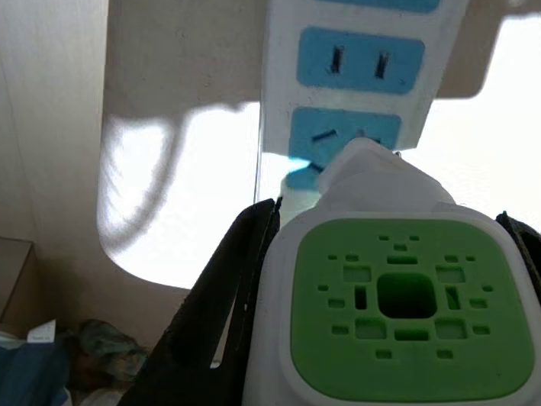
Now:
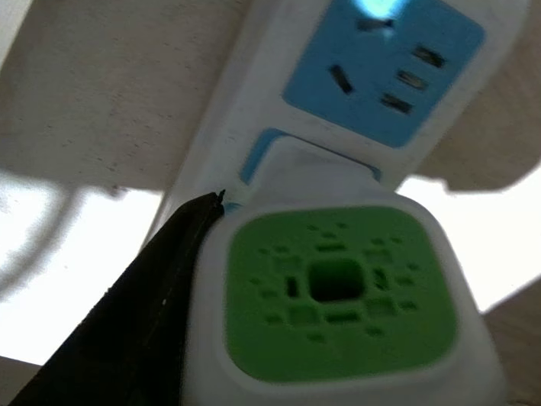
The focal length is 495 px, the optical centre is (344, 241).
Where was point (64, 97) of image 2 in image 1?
[145, 48]
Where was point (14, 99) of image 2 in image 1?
[112, 60]
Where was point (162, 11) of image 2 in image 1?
out of view
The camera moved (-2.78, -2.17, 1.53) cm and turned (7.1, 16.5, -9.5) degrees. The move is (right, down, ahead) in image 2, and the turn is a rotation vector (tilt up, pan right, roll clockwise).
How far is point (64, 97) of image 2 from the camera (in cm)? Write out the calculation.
In image 1: (145, 48)
Lens distortion: small
With the camera's turn undone = (145, 48) rotated by (-7.1, -16.5, 9.5) degrees = (5, 45)
Shift in x = 5 - 64 = -59 px
Pixels from centre = 5 - 344 = -339 px
Depth = (focal length × move right - pixels from centre × move ahead) / shift = (495 × (-2.78) - (-339) × 1.53) / (-59) = (-1376.1 - (-518.67)) / (-59) = -857.43 / (-59) = 14.5 cm
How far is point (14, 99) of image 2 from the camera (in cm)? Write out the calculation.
In image 1: (112, 60)
Lens distortion: small
With the camera's turn undone = (112, 60) rotated by (-7.1, -16.5, 9.5) degrees = (-41, 47)
Shift in x = -41 - 14 = -55 px
Pixels from centre = -41 - 344 = -385 px
Depth = (focal length × move right - pixels from centre × move ahead) / shift = (495 × (-2.78) - (-385) × 1.53) / (-55) = (-1376.1 - (-589.05)) / (-55) = -787.05 / (-55) = 14.3 cm
